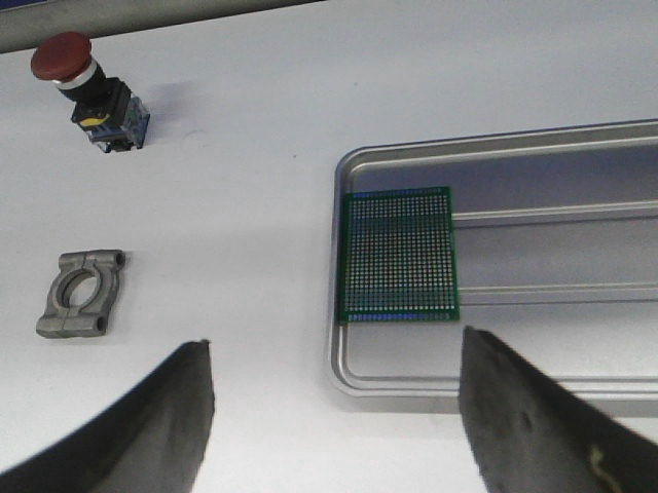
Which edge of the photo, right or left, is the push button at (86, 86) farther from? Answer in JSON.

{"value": "right"}

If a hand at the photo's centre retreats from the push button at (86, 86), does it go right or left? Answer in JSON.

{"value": "right"}

